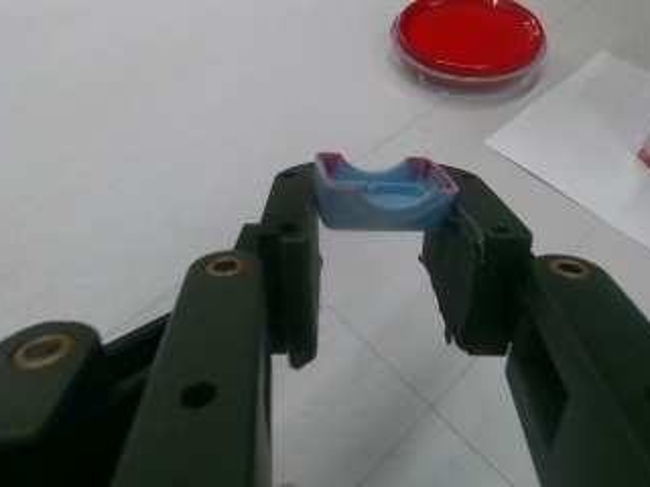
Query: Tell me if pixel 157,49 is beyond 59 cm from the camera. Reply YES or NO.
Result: NO
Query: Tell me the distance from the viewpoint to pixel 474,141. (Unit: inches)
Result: Close to 7.9 in.
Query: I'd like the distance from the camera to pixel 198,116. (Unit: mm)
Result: Its depth is about 220 mm.
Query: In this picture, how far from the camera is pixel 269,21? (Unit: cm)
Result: I'd say 26.7 cm.
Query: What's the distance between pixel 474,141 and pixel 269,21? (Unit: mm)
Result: The distance is about 150 mm.
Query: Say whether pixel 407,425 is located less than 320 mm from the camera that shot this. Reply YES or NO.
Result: YES
